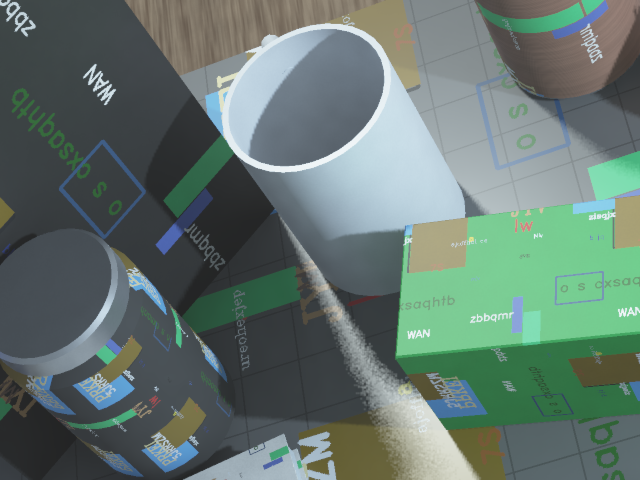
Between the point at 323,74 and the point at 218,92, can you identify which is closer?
the point at 323,74

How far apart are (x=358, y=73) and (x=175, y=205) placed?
110 millimetres

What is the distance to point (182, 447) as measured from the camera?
790 millimetres

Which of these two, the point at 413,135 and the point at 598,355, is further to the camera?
the point at 413,135

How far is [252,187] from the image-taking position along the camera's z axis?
85.9 cm

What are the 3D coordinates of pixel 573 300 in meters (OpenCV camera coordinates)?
(0.104, 0.025, 0.700)

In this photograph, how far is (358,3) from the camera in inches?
80.39

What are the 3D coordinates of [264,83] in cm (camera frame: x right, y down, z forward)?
(-2.6, -7.3, 79.6)

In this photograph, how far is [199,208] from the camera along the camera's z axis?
0.838 meters

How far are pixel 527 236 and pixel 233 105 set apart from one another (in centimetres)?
15.2

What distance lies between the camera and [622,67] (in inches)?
32.79

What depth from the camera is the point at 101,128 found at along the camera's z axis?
768 millimetres

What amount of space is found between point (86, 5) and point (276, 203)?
126mm

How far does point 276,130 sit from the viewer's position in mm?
815

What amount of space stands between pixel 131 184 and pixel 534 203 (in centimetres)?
19.3

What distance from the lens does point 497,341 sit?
0.703 meters

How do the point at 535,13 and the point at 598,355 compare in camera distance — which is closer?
the point at 598,355

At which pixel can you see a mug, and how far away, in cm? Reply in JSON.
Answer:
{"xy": [350, 186], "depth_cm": 75.4}
